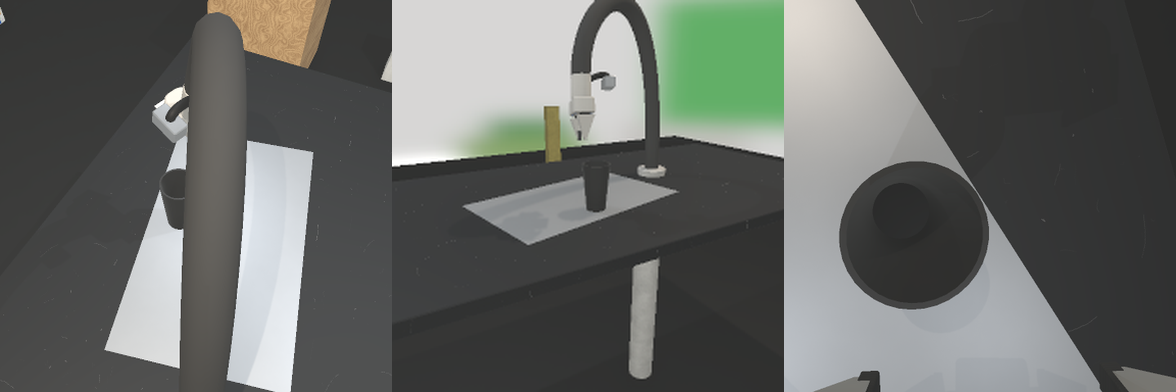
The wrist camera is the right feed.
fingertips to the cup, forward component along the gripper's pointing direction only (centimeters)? 16.3
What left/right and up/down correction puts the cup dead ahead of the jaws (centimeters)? left 4.0, up 1.8
